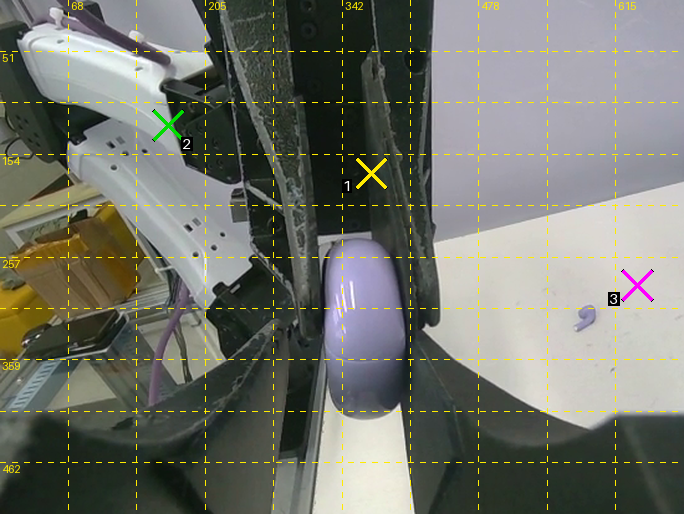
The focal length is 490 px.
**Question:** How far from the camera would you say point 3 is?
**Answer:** 492 mm

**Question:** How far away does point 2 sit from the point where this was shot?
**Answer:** 327 mm

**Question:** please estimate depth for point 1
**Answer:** 163 mm

